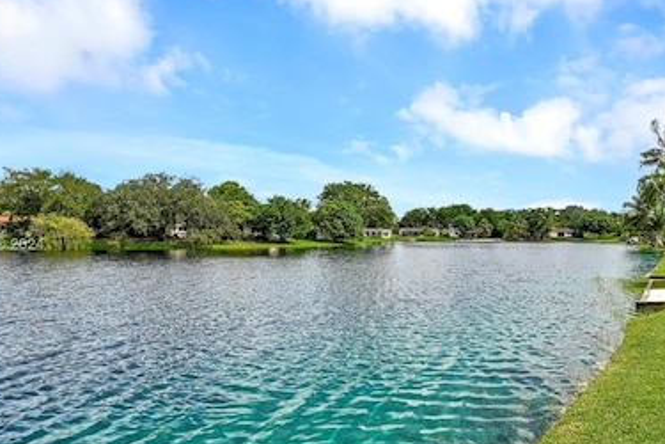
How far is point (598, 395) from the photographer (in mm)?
7545

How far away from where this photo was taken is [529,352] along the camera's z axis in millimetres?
11713

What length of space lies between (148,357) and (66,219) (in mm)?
66783

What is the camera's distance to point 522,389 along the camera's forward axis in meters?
9.02

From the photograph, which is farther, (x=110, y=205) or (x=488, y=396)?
(x=110, y=205)

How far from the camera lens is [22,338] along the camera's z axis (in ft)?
48.9

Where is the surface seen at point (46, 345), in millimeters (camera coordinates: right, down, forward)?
(-7404, 3292, 14041)

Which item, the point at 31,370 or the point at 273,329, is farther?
the point at 273,329

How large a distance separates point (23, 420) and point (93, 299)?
1512cm

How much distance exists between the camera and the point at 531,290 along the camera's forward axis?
2414cm

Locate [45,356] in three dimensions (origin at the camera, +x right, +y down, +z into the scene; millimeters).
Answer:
(-6852, 3284, 12904)

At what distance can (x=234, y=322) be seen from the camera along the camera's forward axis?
17.3 m

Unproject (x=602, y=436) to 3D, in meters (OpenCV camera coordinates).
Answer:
(3.29, 2.61, 5.74)

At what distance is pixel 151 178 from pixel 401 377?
7925cm

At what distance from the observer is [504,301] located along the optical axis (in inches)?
811

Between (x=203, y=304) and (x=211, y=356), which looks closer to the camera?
(x=211, y=356)

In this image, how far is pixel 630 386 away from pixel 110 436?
817cm

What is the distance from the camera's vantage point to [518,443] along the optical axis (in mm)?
6706

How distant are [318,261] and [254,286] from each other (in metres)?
22.1

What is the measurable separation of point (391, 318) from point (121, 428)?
34.5 feet

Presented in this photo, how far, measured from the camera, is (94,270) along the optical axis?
1486 inches

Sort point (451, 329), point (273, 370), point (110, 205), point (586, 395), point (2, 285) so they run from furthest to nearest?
1. point (110, 205)
2. point (2, 285)
3. point (451, 329)
4. point (273, 370)
5. point (586, 395)

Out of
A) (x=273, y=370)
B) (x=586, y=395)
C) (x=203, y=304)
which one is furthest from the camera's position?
(x=203, y=304)
